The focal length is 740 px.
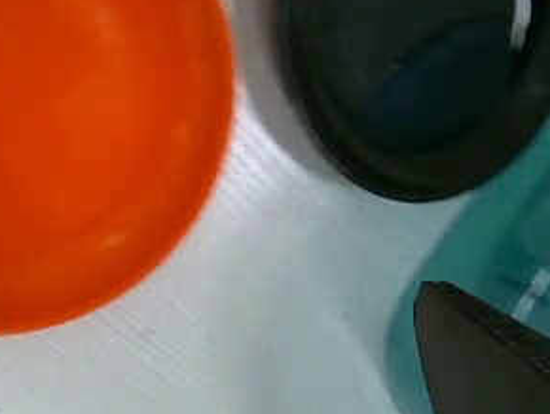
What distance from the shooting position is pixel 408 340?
339 millimetres

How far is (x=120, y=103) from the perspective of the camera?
24.6 cm

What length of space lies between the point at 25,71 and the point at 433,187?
0.167m

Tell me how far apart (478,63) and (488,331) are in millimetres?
220

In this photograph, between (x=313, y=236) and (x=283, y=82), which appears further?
(x=313, y=236)

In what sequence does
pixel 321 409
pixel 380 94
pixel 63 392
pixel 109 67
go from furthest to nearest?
pixel 321 409, pixel 380 94, pixel 63 392, pixel 109 67

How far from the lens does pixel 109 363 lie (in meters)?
0.269

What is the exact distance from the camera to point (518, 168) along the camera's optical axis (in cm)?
30.7

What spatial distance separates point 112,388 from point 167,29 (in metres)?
0.131

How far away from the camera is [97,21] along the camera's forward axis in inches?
9.31

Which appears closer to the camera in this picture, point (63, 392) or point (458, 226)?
point (63, 392)

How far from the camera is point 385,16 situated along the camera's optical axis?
0.288 metres

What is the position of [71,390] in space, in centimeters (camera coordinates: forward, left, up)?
(26.3, 7.4, -6.6)

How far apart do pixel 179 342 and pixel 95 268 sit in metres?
0.049

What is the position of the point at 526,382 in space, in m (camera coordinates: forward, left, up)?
(0.100, -0.033, -0.023)

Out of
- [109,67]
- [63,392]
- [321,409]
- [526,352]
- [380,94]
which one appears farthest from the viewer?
[321,409]

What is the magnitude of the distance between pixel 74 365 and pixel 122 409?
0.027 metres

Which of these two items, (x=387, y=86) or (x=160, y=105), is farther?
(x=387, y=86)

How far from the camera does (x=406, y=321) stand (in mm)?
336

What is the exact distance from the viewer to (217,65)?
0.253m

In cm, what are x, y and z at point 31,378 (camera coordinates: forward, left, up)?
(25.5, 8.6, -6.1)

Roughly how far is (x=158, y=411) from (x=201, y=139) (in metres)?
0.107

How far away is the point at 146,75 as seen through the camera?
24.8 cm
